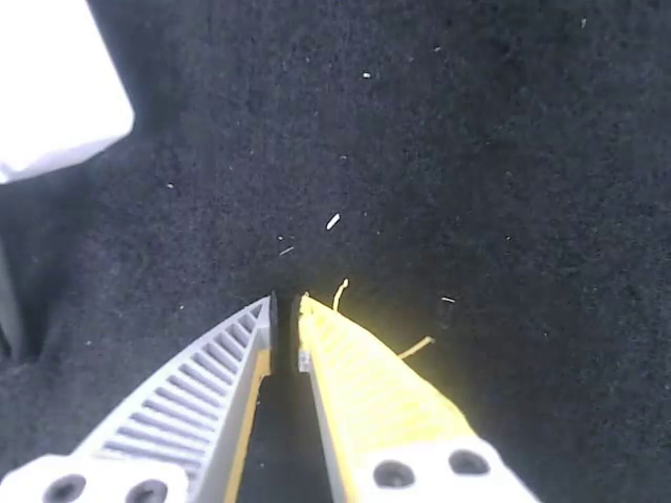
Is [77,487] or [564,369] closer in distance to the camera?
[77,487]

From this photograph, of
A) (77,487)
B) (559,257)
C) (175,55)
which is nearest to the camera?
(77,487)

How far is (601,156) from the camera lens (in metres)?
0.150

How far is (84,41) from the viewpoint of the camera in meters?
0.118

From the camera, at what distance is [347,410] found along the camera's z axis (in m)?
0.090

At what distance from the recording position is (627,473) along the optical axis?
16.0 cm

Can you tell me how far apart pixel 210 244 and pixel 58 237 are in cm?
4.1

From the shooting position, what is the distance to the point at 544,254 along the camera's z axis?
0.492ft

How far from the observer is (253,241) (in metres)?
0.141

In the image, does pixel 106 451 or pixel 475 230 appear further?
pixel 475 230

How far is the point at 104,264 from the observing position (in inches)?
5.39

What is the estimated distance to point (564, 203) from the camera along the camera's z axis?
0.149 meters

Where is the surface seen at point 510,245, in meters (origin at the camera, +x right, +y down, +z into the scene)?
(0.058, 0.000, 0.148)

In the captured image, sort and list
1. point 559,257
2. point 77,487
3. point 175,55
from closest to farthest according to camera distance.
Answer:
point 77,487
point 175,55
point 559,257

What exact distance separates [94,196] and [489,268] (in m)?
0.118

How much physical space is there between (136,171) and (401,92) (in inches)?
3.14

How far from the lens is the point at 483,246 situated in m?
0.147

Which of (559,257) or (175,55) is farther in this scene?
(559,257)

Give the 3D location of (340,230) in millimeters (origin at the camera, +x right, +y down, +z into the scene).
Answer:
(5, -4, 142)

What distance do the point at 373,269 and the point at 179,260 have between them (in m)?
0.057

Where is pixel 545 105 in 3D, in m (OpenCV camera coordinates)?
(0.068, -0.042, 0.146)

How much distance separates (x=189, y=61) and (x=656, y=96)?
0.143 meters
